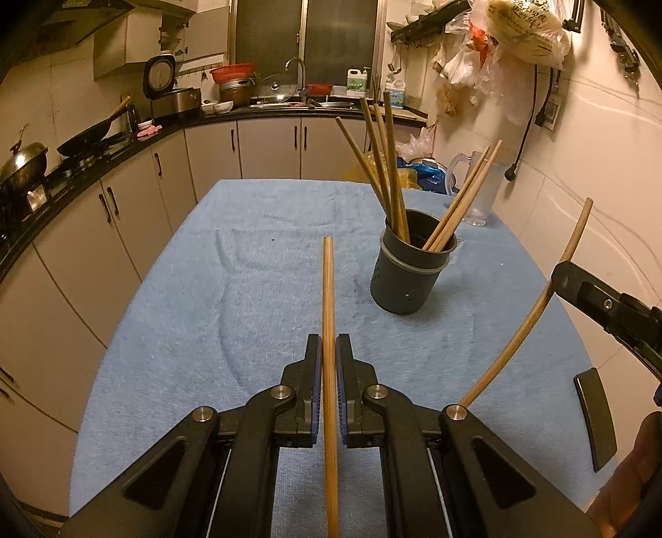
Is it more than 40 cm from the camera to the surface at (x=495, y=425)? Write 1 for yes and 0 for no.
0

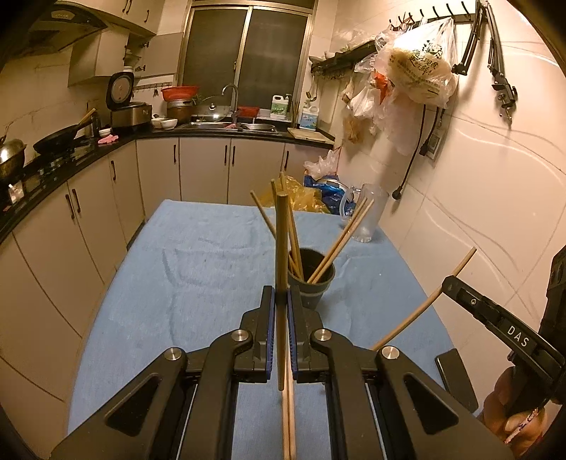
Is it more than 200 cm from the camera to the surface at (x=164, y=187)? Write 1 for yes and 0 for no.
0

